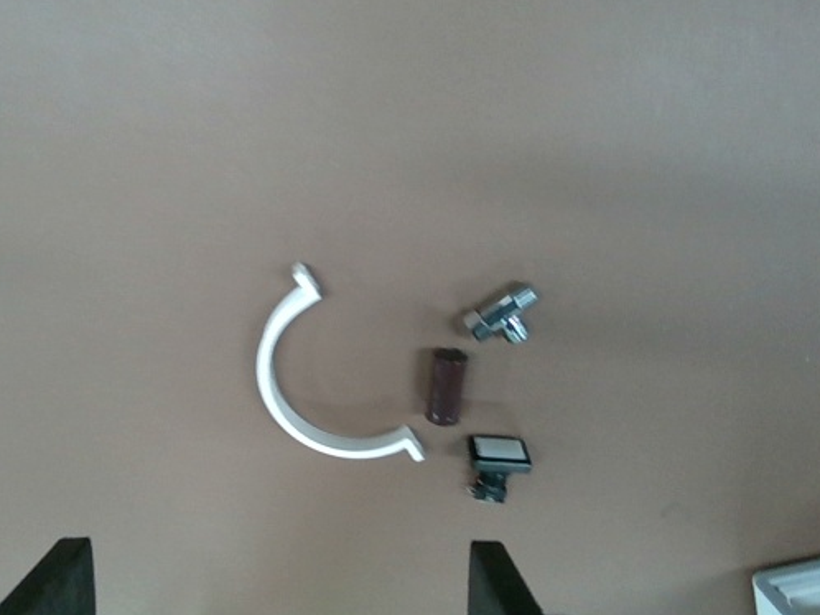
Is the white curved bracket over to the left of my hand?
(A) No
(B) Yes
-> (A) No
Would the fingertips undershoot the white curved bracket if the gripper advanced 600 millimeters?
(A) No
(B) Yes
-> (A) No
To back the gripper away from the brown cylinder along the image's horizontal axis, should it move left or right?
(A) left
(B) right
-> (A) left
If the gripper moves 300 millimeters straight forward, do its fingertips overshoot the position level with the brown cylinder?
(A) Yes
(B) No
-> (B) No
